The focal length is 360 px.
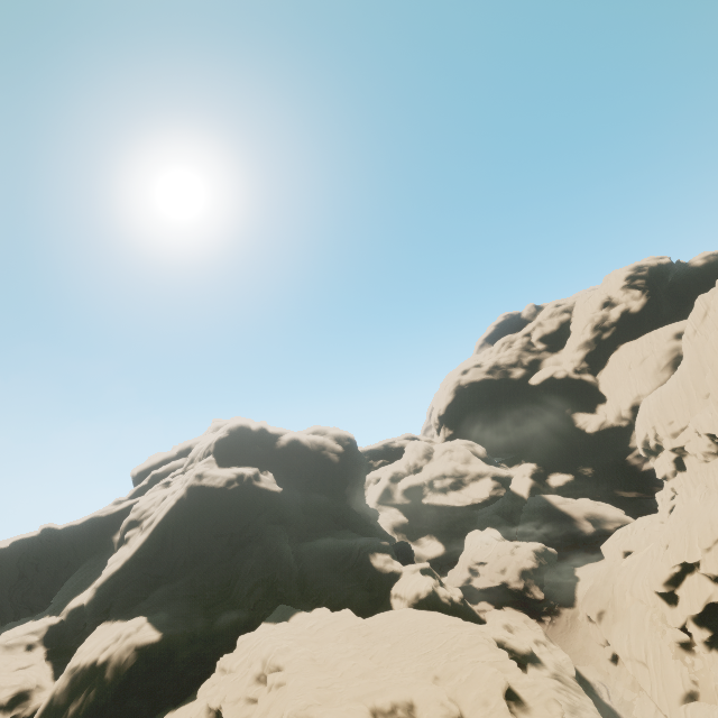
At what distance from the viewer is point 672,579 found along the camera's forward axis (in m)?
36.3

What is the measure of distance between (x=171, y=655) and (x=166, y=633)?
6.49 ft

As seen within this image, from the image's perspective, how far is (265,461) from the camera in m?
65.4

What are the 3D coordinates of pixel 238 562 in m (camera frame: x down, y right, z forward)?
(26.55, -15.73, 46.81)

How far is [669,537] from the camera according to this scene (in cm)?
3928

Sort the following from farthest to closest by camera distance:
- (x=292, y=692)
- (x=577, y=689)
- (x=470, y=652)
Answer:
(x=577, y=689) > (x=470, y=652) > (x=292, y=692)

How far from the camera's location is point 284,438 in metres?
73.2

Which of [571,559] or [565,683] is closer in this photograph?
[565,683]

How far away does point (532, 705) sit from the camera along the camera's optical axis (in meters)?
25.2

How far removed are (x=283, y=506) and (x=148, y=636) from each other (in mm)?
23598

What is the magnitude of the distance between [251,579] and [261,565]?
74.5 inches

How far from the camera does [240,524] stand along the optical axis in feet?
163

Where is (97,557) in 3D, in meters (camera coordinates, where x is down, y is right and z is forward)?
(28.97, -38.33, 52.53)

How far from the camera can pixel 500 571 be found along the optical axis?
187 feet

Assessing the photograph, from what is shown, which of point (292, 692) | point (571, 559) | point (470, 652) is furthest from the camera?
point (571, 559)

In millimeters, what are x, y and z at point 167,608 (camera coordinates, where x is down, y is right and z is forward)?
(27878, -21362, 40094)

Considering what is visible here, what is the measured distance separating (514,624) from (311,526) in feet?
105

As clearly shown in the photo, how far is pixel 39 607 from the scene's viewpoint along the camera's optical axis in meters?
52.2

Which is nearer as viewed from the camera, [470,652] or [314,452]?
[470,652]

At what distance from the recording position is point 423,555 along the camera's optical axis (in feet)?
253

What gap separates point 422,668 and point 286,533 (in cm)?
3041

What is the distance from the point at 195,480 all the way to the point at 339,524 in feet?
86.2
